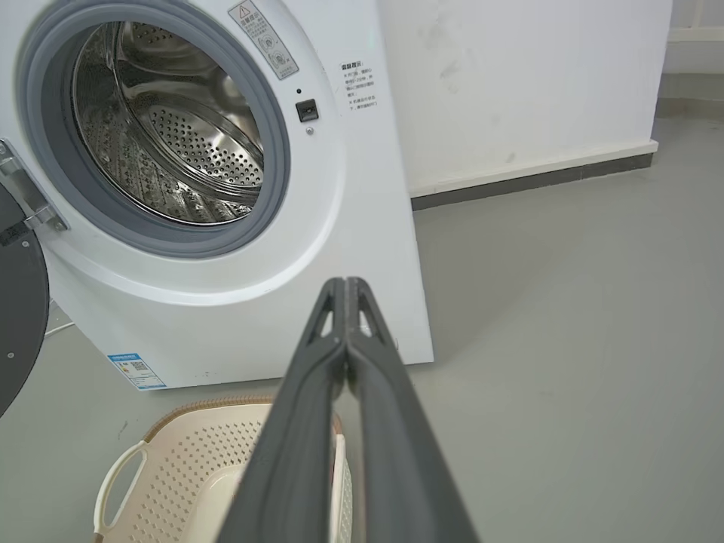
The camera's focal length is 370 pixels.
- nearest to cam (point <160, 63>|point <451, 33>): point <160, 63>
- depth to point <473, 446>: 58 centimetres
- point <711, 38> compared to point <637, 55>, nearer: point <637, 55>
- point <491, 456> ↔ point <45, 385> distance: 105 centimetres
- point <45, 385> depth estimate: 89 centimetres
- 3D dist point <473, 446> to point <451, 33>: 86 centimetres
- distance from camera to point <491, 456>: 56 centimetres
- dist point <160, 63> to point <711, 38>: 157 centimetres
